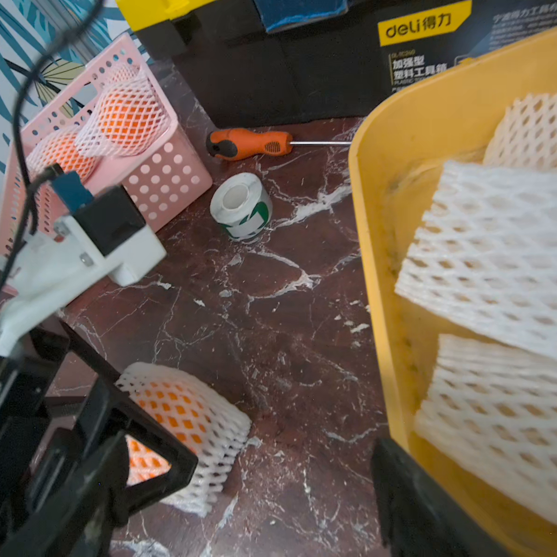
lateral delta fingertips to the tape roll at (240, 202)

0.3in to the left

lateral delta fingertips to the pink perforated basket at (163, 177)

3.4in to the left

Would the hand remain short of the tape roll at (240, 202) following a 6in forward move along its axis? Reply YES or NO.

YES

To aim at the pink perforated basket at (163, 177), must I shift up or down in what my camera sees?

Up

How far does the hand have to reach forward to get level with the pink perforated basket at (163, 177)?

10.2in

